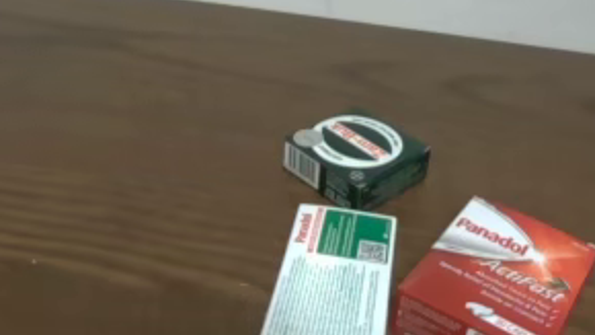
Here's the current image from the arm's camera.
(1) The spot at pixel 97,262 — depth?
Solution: 0.341 m
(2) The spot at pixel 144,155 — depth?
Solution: 0.417 m
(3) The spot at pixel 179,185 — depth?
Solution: 0.394 m
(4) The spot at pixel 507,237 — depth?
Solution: 0.325 m
